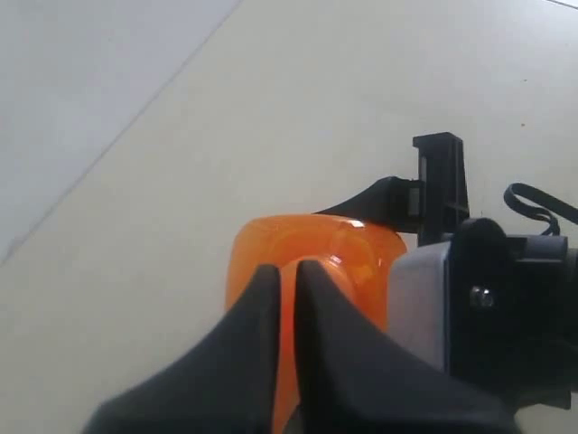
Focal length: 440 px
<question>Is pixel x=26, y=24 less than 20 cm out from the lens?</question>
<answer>No</answer>
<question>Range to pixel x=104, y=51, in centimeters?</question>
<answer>I'd estimate 45.1 cm.</answer>
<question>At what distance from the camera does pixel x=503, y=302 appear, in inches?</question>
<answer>Roughly 5.9 in.</answer>
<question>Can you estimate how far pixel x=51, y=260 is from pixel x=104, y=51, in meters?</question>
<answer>About 0.214 m, straight-line.</answer>
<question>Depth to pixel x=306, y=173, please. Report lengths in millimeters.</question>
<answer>It's roughly 471 mm from the lens.</answer>
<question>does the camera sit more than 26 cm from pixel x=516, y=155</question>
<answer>Yes</answer>
